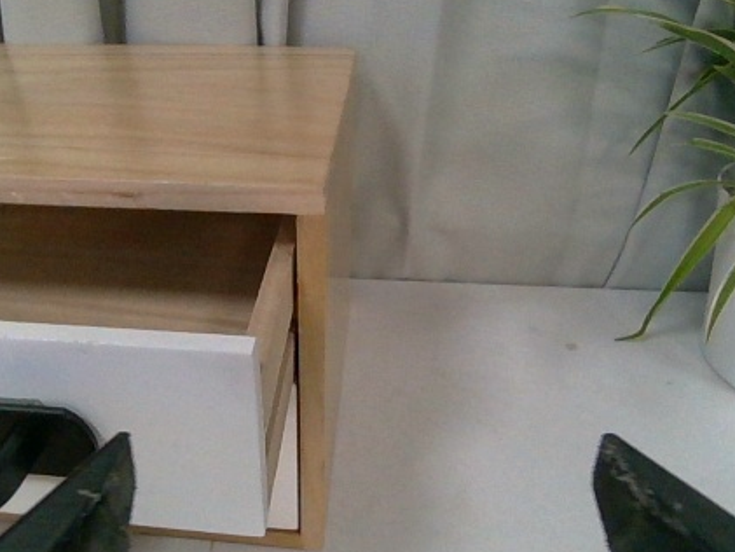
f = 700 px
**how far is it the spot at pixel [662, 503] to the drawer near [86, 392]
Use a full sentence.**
In the real scene, the spot at pixel [662, 503] and the drawer near [86, 392] are separated by 16.7 centimetres, point to point.

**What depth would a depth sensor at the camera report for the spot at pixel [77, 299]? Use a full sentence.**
The estimated depth of the spot at pixel [77, 299] from the camera is 34.5 centimetres.

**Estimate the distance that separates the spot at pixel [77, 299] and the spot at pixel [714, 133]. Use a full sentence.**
In the real scene, the spot at pixel [77, 299] and the spot at pixel [714, 133] are separated by 44.9 centimetres, point to point.

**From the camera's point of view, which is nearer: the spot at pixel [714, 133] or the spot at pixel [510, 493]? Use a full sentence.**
In this photo, of the spot at pixel [714, 133] and the spot at pixel [510, 493], the one closer to the camera is the spot at pixel [510, 493].

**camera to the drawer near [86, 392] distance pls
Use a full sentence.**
From where the picture was taken, the drawer near [86, 392] is about 20.1 centimetres away.

